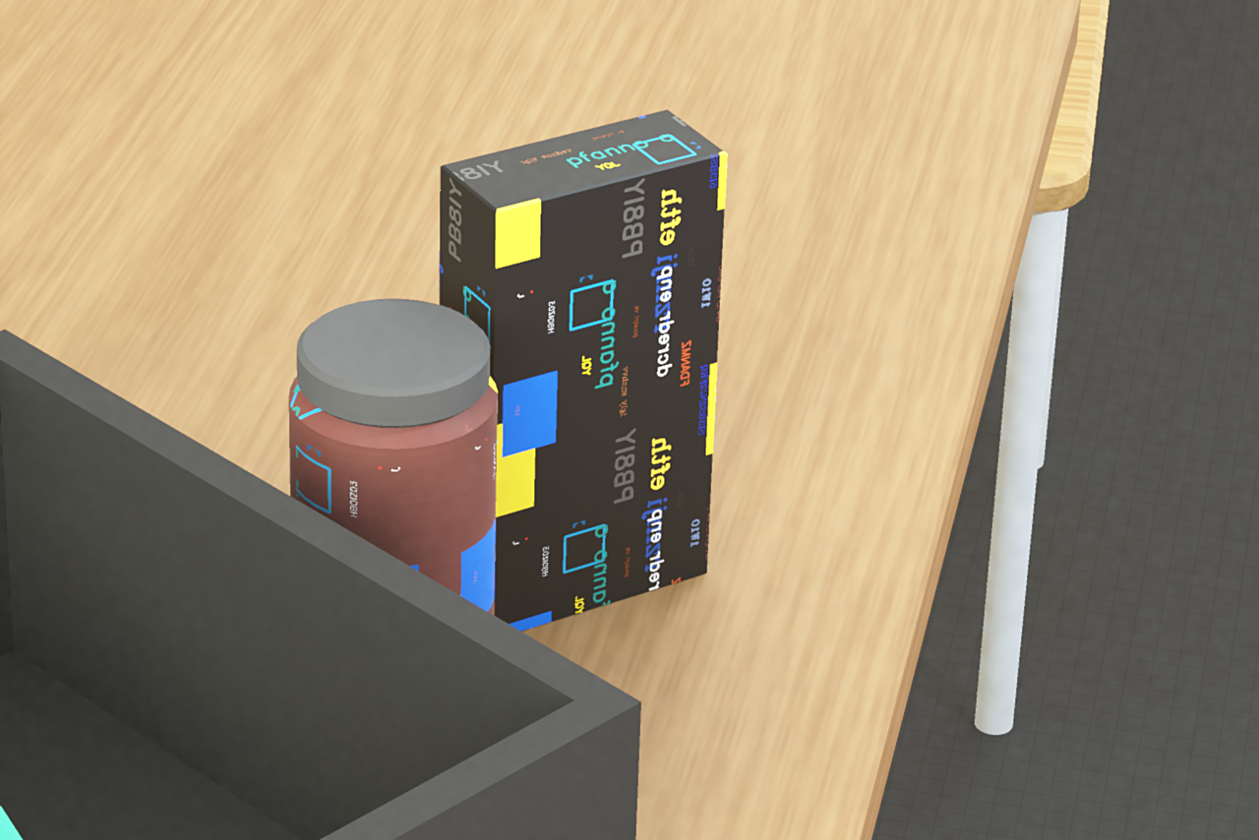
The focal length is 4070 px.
Prompt: If I'm looking through this camera, how far away is the box near (594,354)?
[A] 2.39 m
[B] 1.40 m
[C] 4.11 m
[D] 7.04 m
Response: [B]

Prompt: Please report the distance between the lens and the spot at pixel (1093,831).
[A] 2.90 m
[B] 5.14 m
[C] 9.13 m
Response: [A]

Prompt: Which of the two, the spot at pixel (942,472) or the spot at pixel (707,53), is further from the camera?
[A] the spot at pixel (942,472)
[B] the spot at pixel (707,53)
Response: [B]

Prompt: Distance, the spot at pixel (325,825) to the box near (594,354)?
[A] 2.03 m
[B] 0.20 m
[C] 0.43 m
[D] 0.93 m
Response: [B]

Prompt: The spot at pixel (1093,831) is how far from the spot at pixel (707,53)?
[A] 11.87 m
[B] 5.50 m
[C] 1.18 m
[D] 2.55 m
Response: [C]

